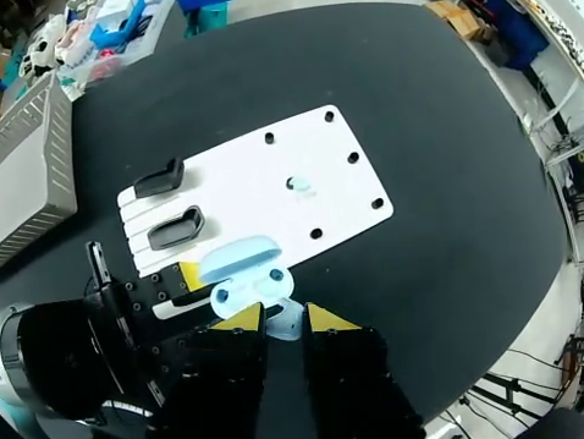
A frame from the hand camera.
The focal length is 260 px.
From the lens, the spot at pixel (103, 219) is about 26.5 cm away.
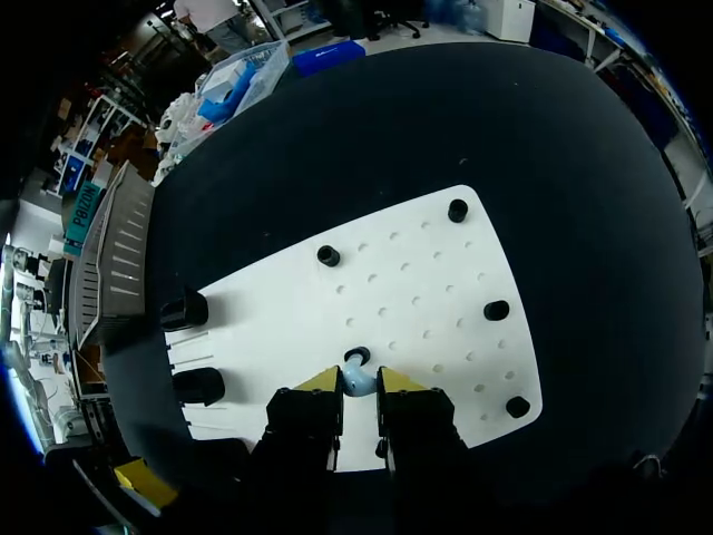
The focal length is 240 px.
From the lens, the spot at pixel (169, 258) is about 20.4 cm away.
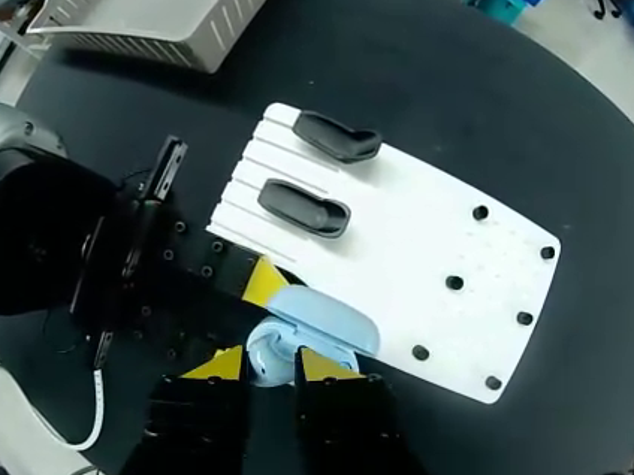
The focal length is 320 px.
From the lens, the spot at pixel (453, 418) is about 23.2 cm away.
